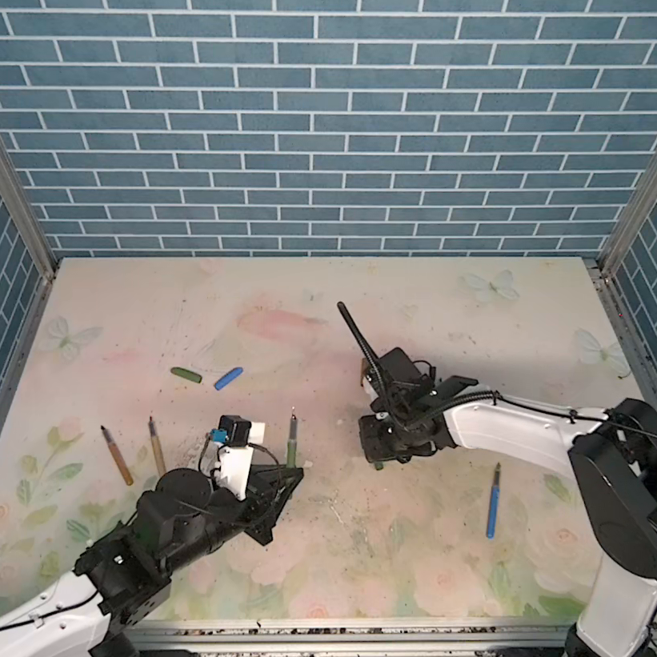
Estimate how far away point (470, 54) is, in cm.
92.4
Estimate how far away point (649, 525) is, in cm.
49.0
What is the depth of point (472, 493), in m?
0.920
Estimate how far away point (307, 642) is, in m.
0.806
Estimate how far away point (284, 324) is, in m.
1.137
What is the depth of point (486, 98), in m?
0.989
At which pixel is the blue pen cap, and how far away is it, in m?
(231, 375), 1.051 m
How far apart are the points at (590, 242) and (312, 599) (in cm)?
91.2
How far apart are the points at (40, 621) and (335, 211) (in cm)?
86.2
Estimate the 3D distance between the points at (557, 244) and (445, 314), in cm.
31.2
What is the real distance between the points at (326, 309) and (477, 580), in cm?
55.2
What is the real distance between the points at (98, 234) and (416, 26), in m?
0.732
